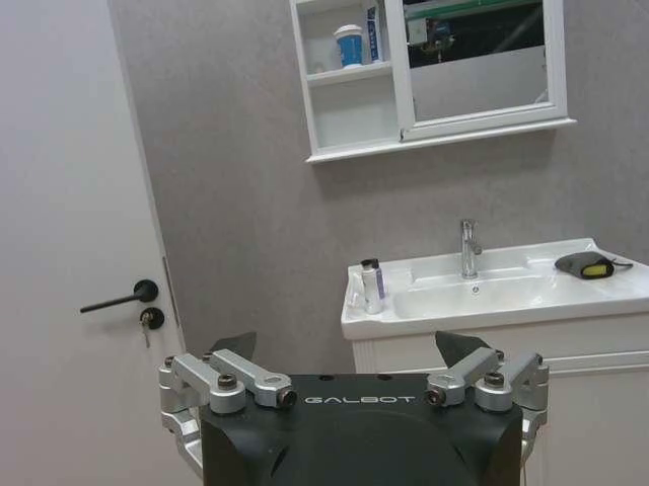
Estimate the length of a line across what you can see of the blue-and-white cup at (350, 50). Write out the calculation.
Physical size ≈ 11.7 cm
Edges: (346, 24), (353, 66)
Apparent size = sqrt((353 - 346)^2 + (66 - 24)^2) = 43 px
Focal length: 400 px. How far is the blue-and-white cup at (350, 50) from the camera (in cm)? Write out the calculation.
Depth = focal length * physical size / apparent size = 400 * 11.7 / 43 = 108.8 cm
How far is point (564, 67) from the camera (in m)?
1.090
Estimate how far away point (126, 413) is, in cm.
91.0
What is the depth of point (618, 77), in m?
1.161
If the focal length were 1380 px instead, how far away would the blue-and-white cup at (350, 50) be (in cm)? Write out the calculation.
Depth = focal length * physical size / apparent size = 1380 * 11.7 / 43 = 375.5 cm
